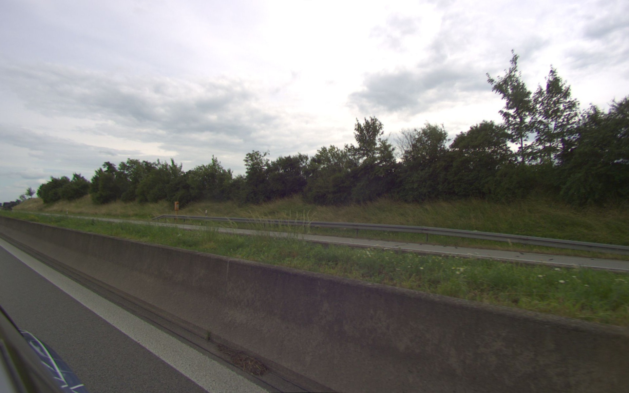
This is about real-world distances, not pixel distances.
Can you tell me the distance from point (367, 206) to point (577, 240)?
12914 millimetres

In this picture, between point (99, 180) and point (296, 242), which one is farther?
point (99, 180)

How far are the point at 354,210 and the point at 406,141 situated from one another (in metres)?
6.68

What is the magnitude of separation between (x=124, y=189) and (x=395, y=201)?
173 ft

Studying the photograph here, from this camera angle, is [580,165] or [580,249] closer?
[580,249]

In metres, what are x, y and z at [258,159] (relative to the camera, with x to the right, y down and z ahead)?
(-5.52, -3.85, 35.54)

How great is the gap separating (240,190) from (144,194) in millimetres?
24003

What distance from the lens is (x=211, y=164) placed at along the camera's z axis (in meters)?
39.6

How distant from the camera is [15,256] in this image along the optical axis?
375 inches

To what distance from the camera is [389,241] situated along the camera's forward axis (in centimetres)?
1626

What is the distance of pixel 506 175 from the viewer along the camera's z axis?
747 inches

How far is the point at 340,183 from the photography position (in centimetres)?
2583

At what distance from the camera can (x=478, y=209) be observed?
19.2 metres

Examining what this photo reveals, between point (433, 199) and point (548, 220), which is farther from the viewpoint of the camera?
point (433, 199)

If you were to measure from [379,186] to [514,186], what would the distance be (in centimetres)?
893

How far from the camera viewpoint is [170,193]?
4533 cm

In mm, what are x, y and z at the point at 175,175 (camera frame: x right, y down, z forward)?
(-20470, -2913, 49958)

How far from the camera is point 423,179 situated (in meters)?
22.2

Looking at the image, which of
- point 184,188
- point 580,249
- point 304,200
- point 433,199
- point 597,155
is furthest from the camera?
point 184,188

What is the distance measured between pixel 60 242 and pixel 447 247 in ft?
45.1

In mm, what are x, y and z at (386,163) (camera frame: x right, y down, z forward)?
(5970, -2409, 25262)

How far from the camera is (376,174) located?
25.4 metres

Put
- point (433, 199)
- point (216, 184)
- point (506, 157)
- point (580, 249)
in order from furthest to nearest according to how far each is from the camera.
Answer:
point (216, 184) → point (433, 199) → point (506, 157) → point (580, 249)
